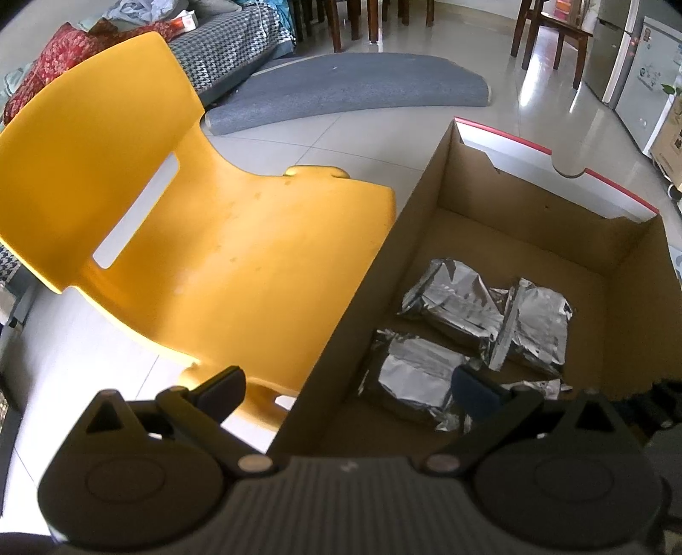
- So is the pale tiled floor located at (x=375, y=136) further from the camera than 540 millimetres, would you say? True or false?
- True
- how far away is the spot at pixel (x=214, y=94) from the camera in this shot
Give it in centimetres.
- Its depth is about 93.2 centimetres.
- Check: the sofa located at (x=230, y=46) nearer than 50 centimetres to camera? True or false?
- False
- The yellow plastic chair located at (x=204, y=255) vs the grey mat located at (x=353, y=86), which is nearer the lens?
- The yellow plastic chair, by the look of it.
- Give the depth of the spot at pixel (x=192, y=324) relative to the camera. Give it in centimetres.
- About 29.2 centimetres.
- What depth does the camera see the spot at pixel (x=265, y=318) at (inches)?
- About 11.5 inches from the camera.
